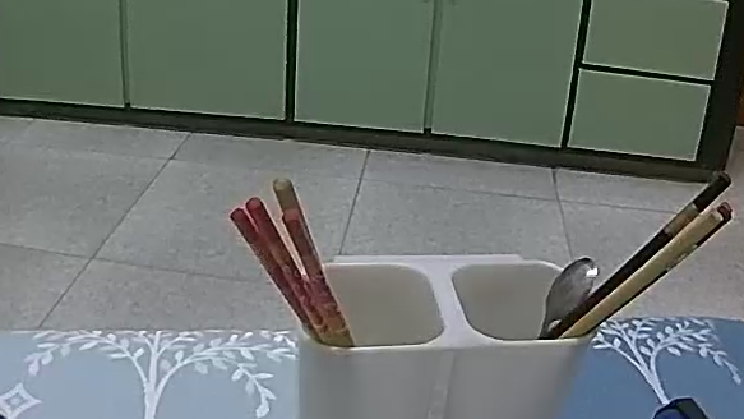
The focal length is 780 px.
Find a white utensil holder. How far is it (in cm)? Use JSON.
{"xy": [446, 372], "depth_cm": 37.0}
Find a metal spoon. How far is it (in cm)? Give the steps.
Pixel: (573, 285)
Endpoints: (542, 321), (594, 259)
Size in pixels = √((594 − 542)² + (321 − 259)²) = 81 px
Physical size ≈ 4.4 cm
Depth = focal length × physical size / size in pixels = 780 × 4.4 / 81 = 42.4 cm
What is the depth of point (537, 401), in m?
0.384
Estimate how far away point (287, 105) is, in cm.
207.4
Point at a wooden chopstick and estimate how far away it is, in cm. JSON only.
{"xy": [708, 221], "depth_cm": 31.2}
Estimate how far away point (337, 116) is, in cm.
206.8
